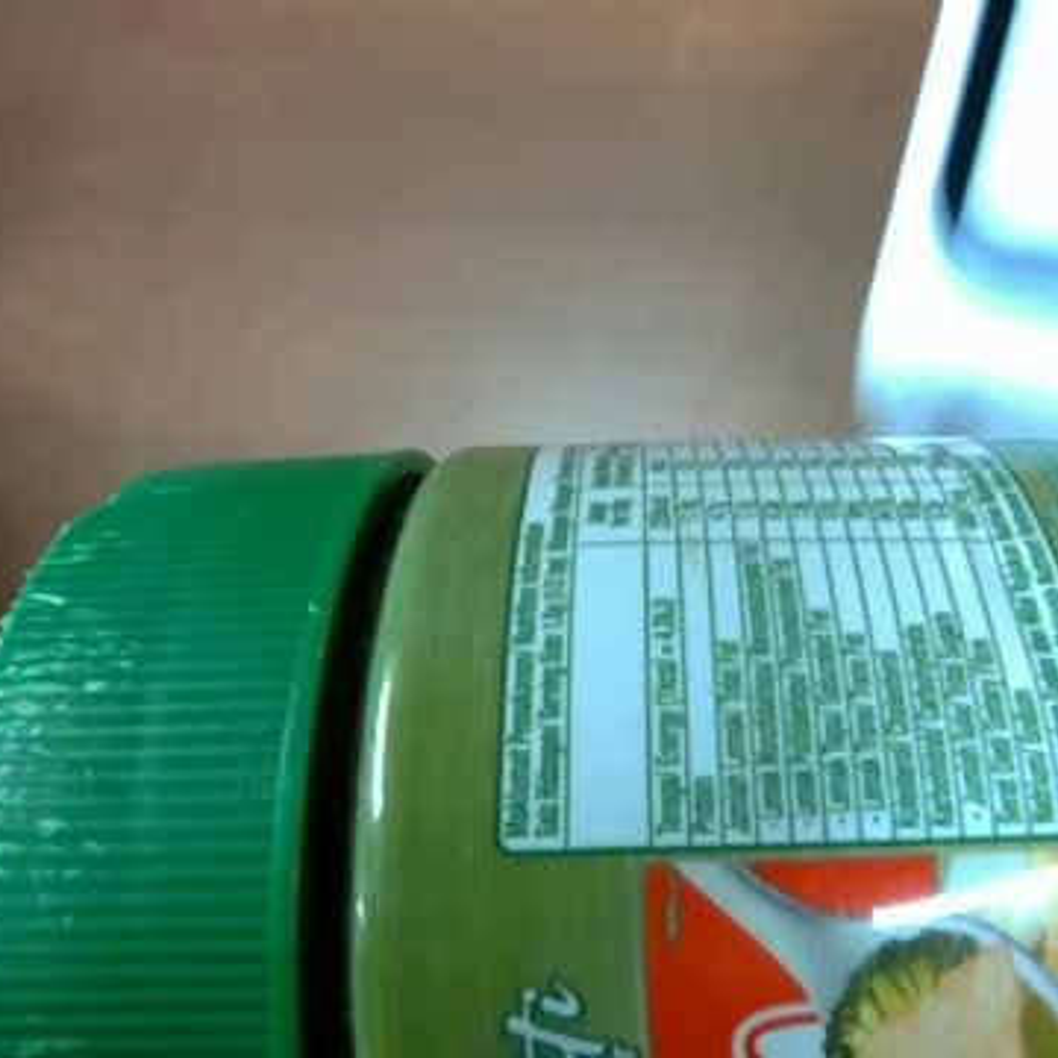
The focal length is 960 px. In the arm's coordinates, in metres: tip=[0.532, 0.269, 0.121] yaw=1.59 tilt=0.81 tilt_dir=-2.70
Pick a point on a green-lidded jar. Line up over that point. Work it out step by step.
Green-lidded jar: at (700, 747)
Spot straight below the gripper: (672, 877)
Offset right in the picture ≈ 0.015 m
Offset up in the picture ≈ 0.010 m
Picture right, in the arm's axes = (cos(yaw), sin(yaw)) = (cos(1.59), sin(1.59)) = (-0.019, 1.000)
Picture up, in the arm's axes = (-sin(yaw), cos(yaw)) = (-1.000, -0.019)
Move = offset right × picture right + offset up × picture up = 0.015 × (-0.019, 1.000) + 0.010 × (-1.000, -0.019) = (-0.010, 0.015) m
Target = tip + move = (0.532, 0.269) + (-0.010, 0.015) = (0.522, 0.284) m
Length of the move = √((-0.010)² + 0.015²) = 0.018 m
Lined up already (within 0.02 m)? 0.018 < 0.02, so yes
